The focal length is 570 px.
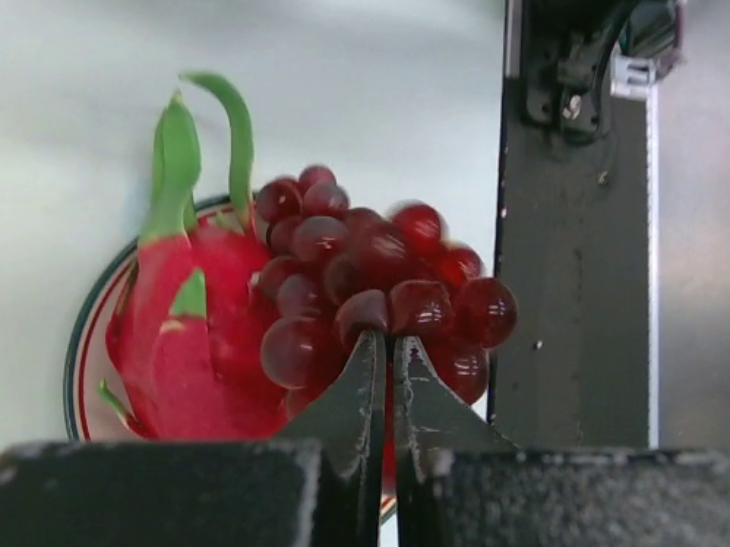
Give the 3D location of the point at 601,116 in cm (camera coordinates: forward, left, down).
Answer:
(39.9, -16.9, -11.2)

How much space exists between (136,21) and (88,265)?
0.14 meters

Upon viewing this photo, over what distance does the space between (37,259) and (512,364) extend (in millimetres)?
279

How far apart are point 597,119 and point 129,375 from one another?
0.34m

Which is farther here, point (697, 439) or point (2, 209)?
point (697, 439)

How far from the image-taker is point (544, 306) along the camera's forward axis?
14.71 inches

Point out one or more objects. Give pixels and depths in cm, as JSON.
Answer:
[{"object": "dragon fruit", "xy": [179, 340], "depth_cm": 22.4}]

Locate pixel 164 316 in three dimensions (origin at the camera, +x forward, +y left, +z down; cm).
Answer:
(23.0, 7.9, 1.7)

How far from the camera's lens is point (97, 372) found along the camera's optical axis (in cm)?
29.1

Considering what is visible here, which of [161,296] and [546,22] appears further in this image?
[546,22]

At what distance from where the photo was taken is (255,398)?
23.0cm

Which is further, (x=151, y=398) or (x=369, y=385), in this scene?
(x=151, y=398)

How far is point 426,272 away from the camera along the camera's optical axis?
0.17 meters

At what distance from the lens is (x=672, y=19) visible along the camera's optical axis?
0.43 m

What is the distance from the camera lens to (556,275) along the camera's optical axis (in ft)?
1.24

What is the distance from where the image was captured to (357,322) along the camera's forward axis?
147 mm

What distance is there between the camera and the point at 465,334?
158mm

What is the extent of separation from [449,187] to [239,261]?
17.1cm
